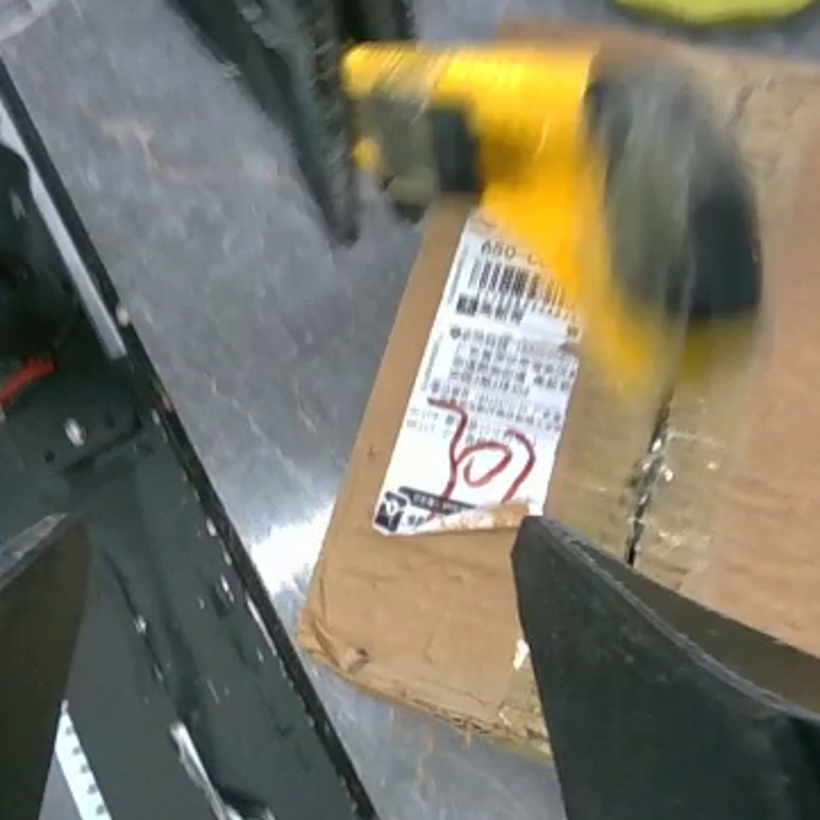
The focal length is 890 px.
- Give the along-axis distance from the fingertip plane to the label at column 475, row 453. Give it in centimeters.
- 9.9 cm
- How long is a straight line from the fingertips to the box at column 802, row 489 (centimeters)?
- 19.6 cm
